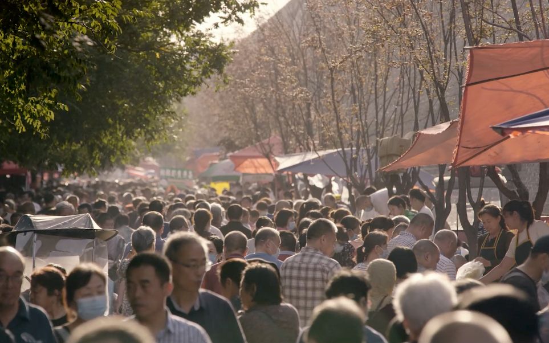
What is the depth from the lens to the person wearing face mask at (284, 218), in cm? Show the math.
Opposite edges: (284, 208), (284, 230)
Real size across the line of sight ≈ 29.2 cm
Size in pixels = 230 - 208 = 22 px
Focal length ≈ 1740 px
Distance from the camera = focal length · real size / size in pixels = 1740 · 29.2 / 22 = 2309.5 cm
